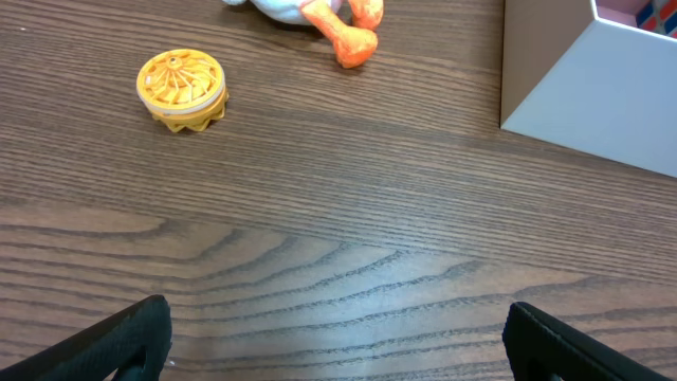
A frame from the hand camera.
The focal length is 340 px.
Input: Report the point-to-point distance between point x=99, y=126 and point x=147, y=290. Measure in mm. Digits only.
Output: 112
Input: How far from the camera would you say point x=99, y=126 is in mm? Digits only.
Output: 214
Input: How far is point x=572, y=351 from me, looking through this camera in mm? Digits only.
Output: 68
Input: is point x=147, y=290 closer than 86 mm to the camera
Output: No
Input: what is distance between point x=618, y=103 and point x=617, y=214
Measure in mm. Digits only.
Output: 76
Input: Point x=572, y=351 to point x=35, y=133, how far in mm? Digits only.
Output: 278
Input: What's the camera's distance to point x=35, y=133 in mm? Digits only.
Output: 206
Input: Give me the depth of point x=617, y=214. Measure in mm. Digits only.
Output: 230
